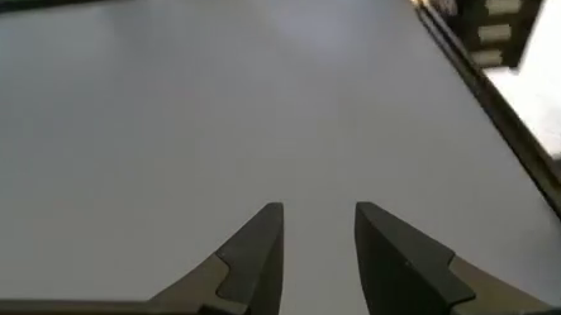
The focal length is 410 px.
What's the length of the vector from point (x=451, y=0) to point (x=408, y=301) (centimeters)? 59.3 centimetres
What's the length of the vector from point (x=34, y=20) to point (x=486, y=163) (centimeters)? 52.2 centimetres
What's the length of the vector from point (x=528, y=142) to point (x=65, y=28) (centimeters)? 48.9 centimetres
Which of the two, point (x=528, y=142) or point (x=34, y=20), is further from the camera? Point (x=34, y=20)
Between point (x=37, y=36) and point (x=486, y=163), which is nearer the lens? Point (x=486, y=163)
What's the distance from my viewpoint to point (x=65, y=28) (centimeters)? 47.5 centimetres
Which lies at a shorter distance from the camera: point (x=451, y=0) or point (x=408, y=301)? Point (x=408, y=301)
